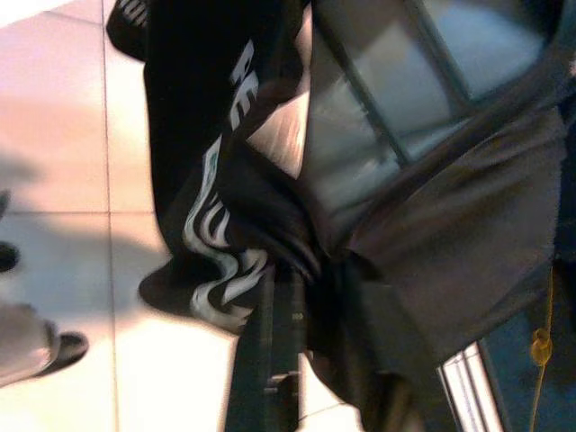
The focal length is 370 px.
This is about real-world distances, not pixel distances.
**Question:** What's the length of the vector from the spot at pixel [264, 346] to the spot at pixel [96, 162]? Roughly is fine. Say it as you would aloud.
**Answer:** ninety-two centimetres

**Question:** Less than 4 centimetres between the lens and the spot at pixel [387, 382]? Yes or no?
**Answer:** no

**Question:** depth from camera for the spot at pixel [105, 399]
Roughly is fine. Say it as you would aloud.
**Answer:** seventy-two centimetres

**Question:** does the camera sit more than 6 centimetres from the spot at pixel [364, 323]
Yes or no?
**Answer:** yes

**Question:** Depth to the spot at pixel [429, 249], please. Roughly is fine. Say it as you would aloud.
**Answer:** thirteen centimetres

**Question:** Camera-to-spot at pixel [264, 346] range? Roughly is fine. Say it as you would aloud.
**Answer:** seven centimetres

